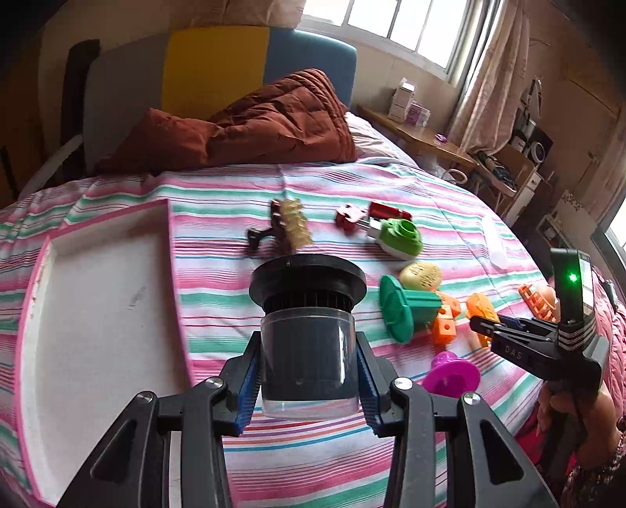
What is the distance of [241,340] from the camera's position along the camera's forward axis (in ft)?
0.61

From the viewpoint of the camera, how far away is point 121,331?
0.16m

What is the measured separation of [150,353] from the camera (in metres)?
0.15

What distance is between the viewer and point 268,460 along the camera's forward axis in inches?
5.01

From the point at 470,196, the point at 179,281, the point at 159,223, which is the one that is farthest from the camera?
the point at 470,196

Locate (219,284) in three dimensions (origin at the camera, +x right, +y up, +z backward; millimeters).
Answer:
(-83, -11, -218)

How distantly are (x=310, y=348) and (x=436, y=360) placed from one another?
0.16 metres

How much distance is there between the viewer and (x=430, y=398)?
0.07m

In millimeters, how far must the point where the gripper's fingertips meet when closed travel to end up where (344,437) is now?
94

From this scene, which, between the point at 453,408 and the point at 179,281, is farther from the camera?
the point at 179,281

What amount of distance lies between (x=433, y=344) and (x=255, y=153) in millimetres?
386

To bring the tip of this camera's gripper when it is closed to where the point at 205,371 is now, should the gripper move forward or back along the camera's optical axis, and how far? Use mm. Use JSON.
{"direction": "forward", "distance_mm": 31}

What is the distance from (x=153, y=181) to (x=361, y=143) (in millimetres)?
495

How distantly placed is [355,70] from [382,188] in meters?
0.76

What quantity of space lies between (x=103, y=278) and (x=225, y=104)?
2.629 ft

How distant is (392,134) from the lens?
884 mm

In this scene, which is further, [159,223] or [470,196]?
[470,196]

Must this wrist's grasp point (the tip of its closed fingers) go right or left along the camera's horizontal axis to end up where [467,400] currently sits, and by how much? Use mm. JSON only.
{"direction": "right", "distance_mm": 57}

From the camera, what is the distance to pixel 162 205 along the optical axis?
23.2 centimetres

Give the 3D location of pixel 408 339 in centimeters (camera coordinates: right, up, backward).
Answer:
(9.1, -6.0, -19.8)

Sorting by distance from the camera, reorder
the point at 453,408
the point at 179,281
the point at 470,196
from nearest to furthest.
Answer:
the point at 453,408 < the point at 179,281 < the point at 470,196

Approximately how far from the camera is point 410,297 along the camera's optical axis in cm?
21.3

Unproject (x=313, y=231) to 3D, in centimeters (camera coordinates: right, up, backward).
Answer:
(0.8, 5.3, -30.4)

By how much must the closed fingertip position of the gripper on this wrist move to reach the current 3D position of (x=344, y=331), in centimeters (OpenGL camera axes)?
(1.5, 1.1, 3.4)

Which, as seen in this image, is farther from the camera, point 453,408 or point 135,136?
point 135,136

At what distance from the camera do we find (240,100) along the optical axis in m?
0.51

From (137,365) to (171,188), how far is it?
0.25 m
